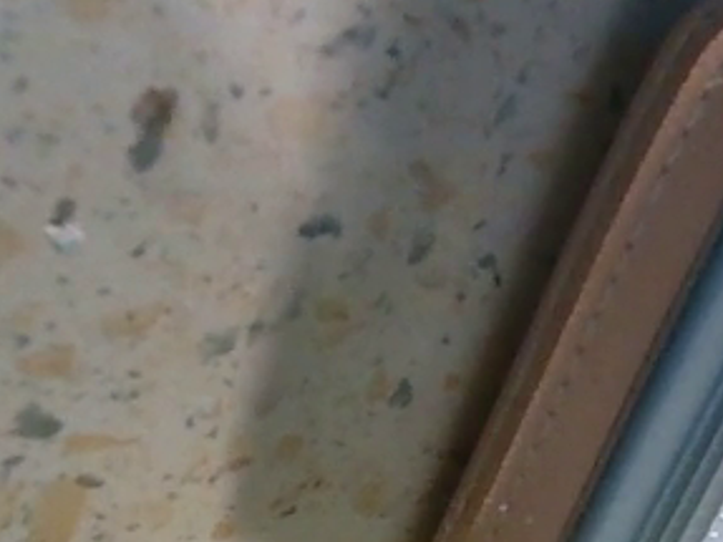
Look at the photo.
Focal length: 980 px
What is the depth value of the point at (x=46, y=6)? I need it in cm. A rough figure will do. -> Roughly 5 centimeters from the viewpoint.
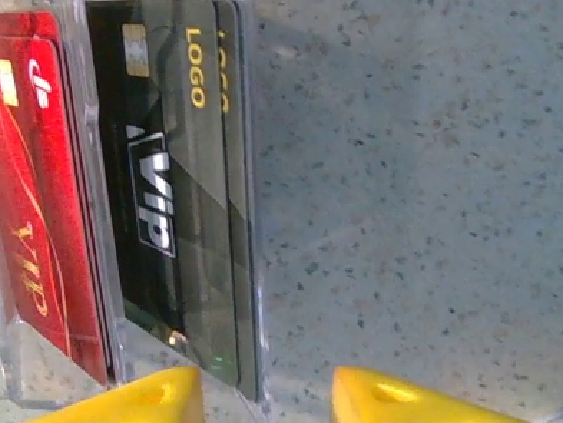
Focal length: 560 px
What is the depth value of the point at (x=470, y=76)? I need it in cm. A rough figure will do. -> Roughly 17 centimeters from the viewpoint.
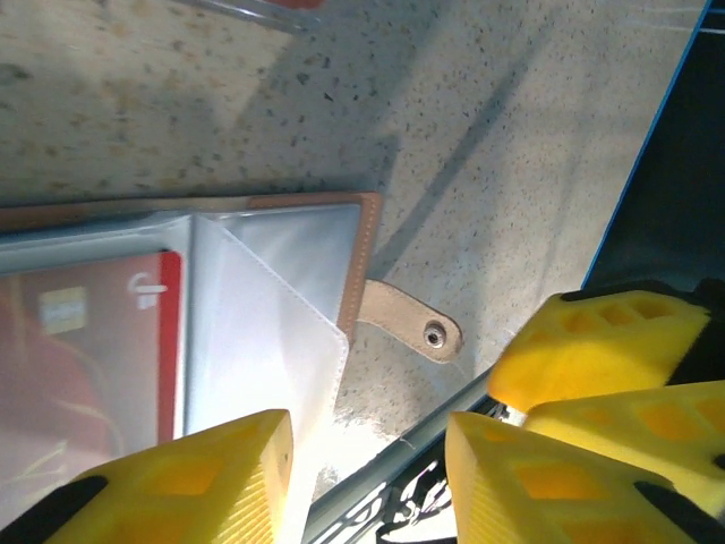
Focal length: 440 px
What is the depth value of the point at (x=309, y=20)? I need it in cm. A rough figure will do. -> Roughly 12 centimeters from the viewpoint.
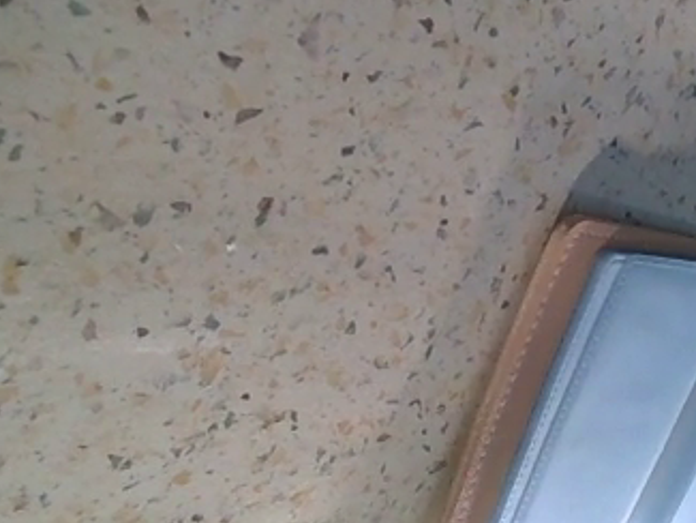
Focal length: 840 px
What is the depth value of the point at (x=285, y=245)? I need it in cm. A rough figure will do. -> Roughly 12 centimeters from the viewpoint.
